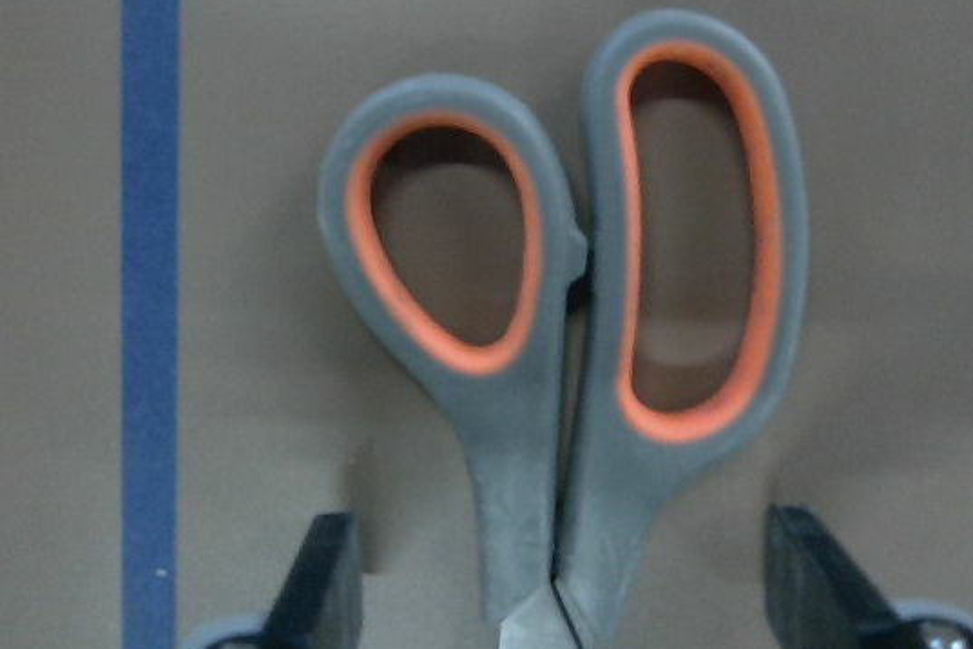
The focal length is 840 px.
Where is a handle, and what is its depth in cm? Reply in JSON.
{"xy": [635, 452], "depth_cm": 14.4}
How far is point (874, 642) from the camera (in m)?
0.111
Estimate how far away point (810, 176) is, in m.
0.144
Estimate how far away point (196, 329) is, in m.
0.149
